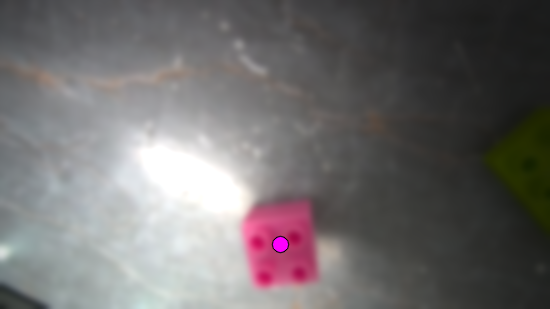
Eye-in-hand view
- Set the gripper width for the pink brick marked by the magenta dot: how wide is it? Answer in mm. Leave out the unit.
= 31
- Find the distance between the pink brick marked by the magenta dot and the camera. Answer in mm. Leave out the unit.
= 117
